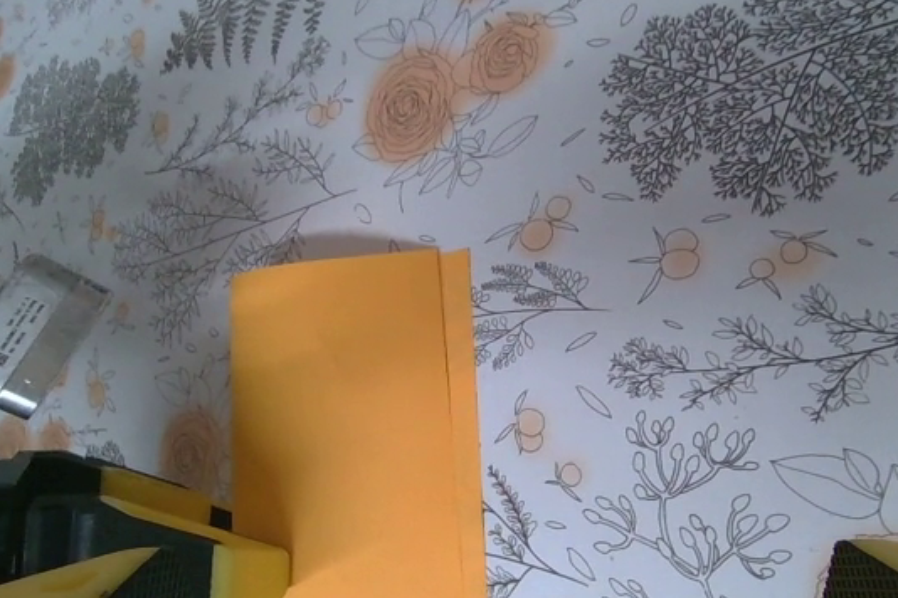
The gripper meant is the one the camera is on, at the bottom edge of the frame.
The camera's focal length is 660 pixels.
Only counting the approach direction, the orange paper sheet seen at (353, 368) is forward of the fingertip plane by 129 millimetres.
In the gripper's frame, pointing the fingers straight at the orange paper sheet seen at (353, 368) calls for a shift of 50 millimetres left and 37 millimetres down.
